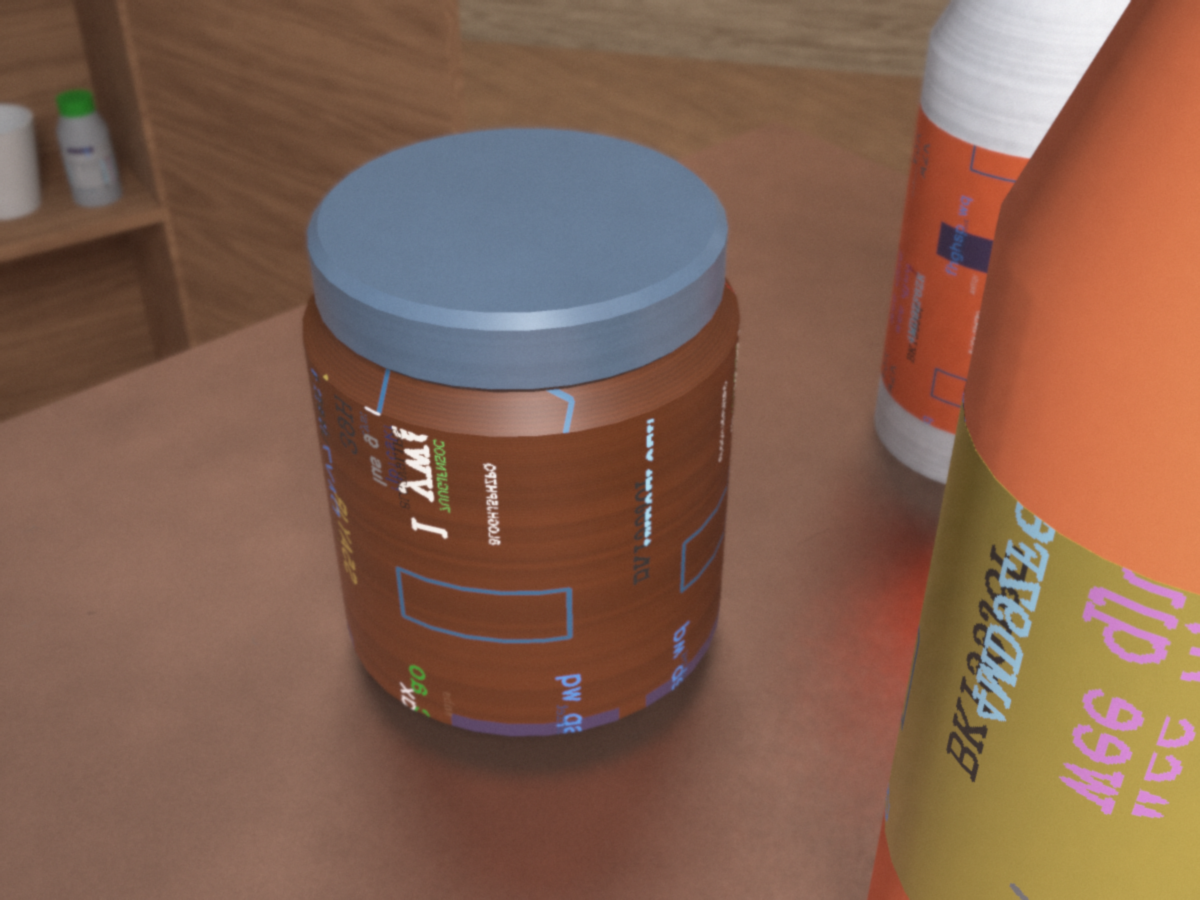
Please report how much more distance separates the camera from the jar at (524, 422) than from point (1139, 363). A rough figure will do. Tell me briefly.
By about 9cm.
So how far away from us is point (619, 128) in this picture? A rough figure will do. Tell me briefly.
It's roughly 270cm from the lens.
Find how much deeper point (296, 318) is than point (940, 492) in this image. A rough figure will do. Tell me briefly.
Just about 7cm.
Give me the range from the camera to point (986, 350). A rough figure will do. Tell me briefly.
About 15cm from the camera.
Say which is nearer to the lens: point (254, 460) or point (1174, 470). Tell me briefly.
Point (1174, 470) is the nearer one.
